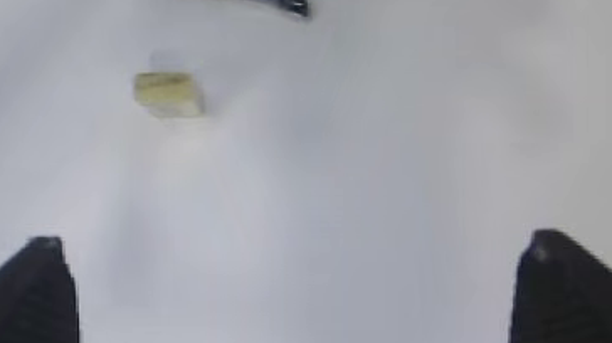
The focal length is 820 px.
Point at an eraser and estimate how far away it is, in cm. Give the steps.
Pixel: (168, 93)
Edges: (135, 94), (202, 94)
Size in pixels = 202 - 135 = 67 px
Real size ≈ 2.6 cm
Distance from the camera = focal length × real size / size in pixels = 820 × 2.6 / 67 = 31.8 cm
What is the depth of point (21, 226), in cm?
34.4
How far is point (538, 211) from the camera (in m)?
0.332
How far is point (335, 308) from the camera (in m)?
0.328
